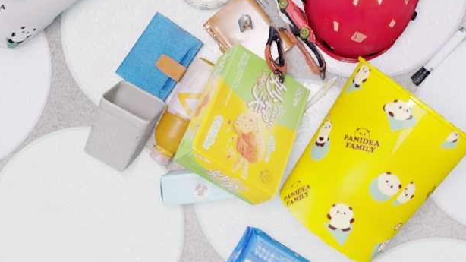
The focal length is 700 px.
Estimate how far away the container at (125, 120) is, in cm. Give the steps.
Edge pixels: (140, 88), (100, 161)
Actual span ≈ 14.0 cm
Apparent span = sqrt((140 - 100)^2 + (161 - 88)^2) = 83 px
Distance from the camera = focal length * actual span / apparent span = 700 * 14.0 / 83 = 118.1 cm
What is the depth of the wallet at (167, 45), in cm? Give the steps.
Edge pixels: (180, 27), (139, 87)
Actual span ≈ 12.7 cm
Apparent span = sqrt((180 - 139)^2 + (87 - 27)^2) = 73 px
Distance from the camera = focal length * actual span / apparent span = 700 * 12.7 / 73 = 121.8 cm
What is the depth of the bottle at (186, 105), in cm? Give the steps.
Edge pixels: (203, 58), (156, 161)
Actual span ≈ 19.3 cm
Apparent span = sqrt((203 - 156)^2 + (161 - 58)^2) = 113 px
Distance from the camera = focal length * actual span / apparent span = 700 * 19.3 / 113 = 119.6 cm
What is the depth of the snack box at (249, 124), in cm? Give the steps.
Edge pixels: (265, 62), (211, 183)
Actual span ≈ 21.2 cm
Apparent span = sqrt((265 - 211)^2 + (183 - 62)^2) = 133 px
Distance from the camera = focal length * actual span / apparent span = 700 * 21.2 / 133 = 111.6 cm
